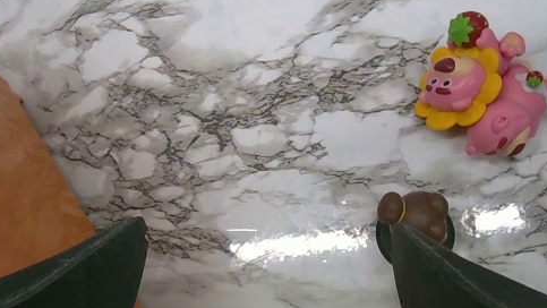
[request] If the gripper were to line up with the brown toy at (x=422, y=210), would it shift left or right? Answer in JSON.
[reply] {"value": "right"}
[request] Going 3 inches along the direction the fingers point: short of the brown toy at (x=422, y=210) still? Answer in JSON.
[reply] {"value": false}
